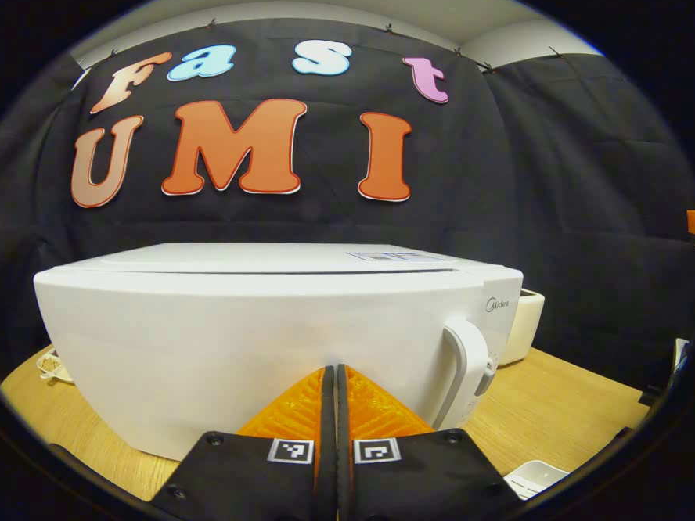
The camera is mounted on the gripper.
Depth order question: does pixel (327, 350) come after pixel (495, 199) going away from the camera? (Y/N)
N
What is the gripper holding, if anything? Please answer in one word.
Nothing
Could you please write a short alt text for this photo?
A gripper faces a white Midea microwave on a wooden table, with colourful letters on a black curtain behind it.
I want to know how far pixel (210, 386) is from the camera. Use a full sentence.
Pixel (210, 386) is at a depth of 11.4 cm.
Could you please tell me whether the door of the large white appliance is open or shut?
The door appears to be shut.
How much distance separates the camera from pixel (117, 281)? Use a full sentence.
The camera depth at pixel (117, 281) is 9.5 cm.
